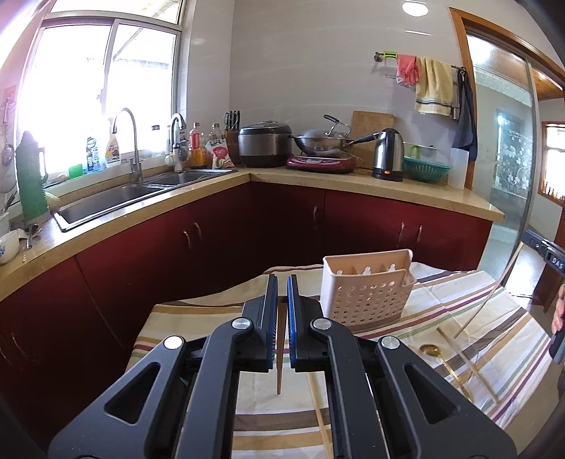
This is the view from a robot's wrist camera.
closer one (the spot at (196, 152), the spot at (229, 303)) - The spot at (229, 303).
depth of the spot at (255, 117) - 1483 mm.
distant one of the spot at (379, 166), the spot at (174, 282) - The spot at (379, 166).
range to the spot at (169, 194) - 622 mm.
